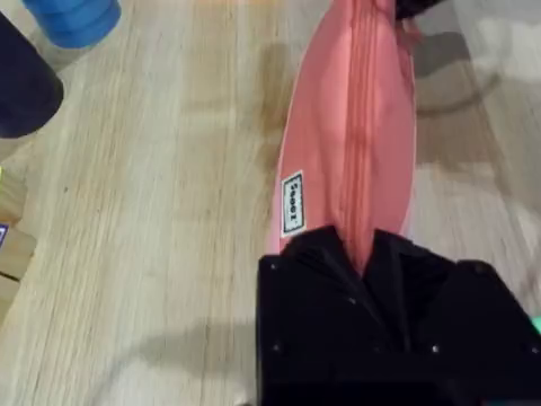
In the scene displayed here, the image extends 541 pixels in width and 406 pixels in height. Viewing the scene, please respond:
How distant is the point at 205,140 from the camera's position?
1.035 feet

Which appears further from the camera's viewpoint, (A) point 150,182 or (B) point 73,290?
(A) point 150,182

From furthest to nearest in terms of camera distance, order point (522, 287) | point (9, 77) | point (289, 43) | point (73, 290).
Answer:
point (289, 43)
point (9, 77)
point (73, 290)
point (522, 287)

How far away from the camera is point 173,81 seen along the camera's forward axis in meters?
0.344

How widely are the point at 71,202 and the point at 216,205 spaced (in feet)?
0.368

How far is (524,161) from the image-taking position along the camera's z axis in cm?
28.6

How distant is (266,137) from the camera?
1.022 feet

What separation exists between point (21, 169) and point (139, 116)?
0.335ft

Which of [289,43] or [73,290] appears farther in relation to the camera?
[289,43]

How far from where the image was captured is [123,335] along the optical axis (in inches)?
10.09

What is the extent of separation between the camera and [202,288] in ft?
0.871

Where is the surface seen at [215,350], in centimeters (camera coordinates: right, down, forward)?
(-3.4, 9.0, 24.8)

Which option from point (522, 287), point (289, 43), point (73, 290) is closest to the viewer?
point (522, 287)

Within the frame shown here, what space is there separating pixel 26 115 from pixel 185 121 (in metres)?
0.129

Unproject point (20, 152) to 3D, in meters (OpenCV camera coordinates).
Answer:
(-0.204, -0.041, 0.326)

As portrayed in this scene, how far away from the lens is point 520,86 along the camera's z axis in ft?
1.026

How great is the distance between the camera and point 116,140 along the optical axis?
32.3 cm

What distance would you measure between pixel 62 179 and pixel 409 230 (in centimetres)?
25.6

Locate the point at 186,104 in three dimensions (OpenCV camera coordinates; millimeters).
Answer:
(-69, -80, 333)

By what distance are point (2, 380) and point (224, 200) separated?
18.3 centimetres

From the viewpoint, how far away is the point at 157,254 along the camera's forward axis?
10.95 inches

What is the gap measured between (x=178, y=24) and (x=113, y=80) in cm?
8.1

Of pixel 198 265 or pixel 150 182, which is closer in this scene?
pixel 198 265
